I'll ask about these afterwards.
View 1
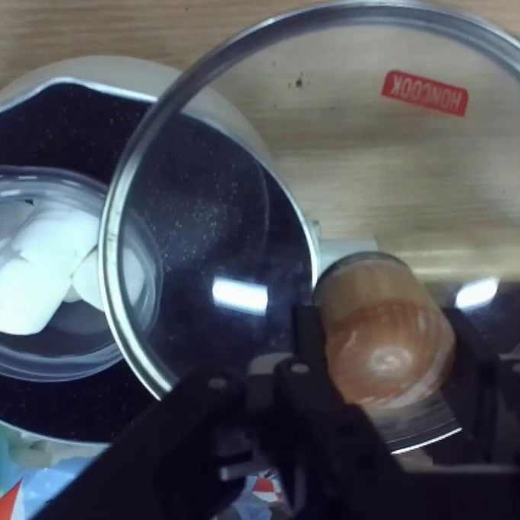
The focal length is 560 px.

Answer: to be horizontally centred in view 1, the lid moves left.
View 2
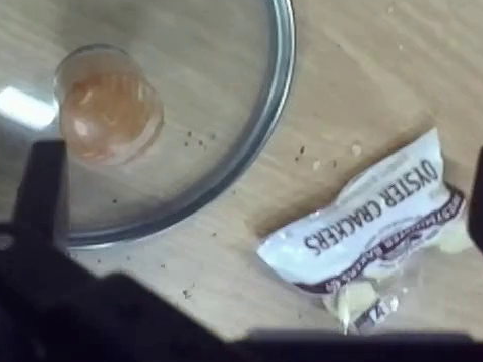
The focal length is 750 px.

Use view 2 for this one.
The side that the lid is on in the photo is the left.
